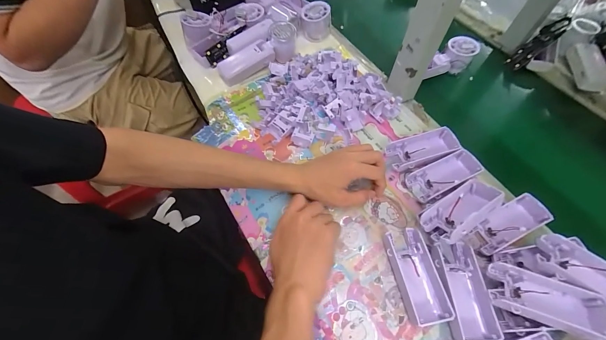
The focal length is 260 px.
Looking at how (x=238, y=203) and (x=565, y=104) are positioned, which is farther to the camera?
(x=565, y=104)

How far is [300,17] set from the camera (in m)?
0.55

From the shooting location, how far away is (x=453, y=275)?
334 millimetres

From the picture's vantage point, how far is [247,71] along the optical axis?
0.51 m

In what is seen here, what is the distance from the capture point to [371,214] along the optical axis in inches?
15.01

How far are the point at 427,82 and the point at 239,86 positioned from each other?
1.623 ft

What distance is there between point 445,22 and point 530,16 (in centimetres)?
33.8

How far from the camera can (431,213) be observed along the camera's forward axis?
0.35 metres

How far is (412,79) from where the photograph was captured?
1.467 feet

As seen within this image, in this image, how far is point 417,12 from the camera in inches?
14.20

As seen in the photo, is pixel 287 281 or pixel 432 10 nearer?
pixel 287 281

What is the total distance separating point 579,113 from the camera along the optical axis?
0.54m

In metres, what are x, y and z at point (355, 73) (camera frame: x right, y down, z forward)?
(0.094, -0.175, 0.476)

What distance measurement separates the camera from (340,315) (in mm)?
318

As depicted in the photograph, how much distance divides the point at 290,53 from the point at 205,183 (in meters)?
0.33

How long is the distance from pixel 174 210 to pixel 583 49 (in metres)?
0.86

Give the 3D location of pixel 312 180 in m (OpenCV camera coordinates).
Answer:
(0.012, 0.014, 0.352)

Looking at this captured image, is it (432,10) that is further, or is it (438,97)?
(438,97)

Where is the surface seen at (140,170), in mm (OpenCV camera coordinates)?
(-190, 1, 307)

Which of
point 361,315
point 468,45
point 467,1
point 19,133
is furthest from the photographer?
point 467,1

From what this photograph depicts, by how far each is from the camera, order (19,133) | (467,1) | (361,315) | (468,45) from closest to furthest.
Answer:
(19,133) → (361,315) → (468,45) → (467,1)

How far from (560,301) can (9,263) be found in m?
0.57

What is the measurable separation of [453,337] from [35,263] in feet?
1.47
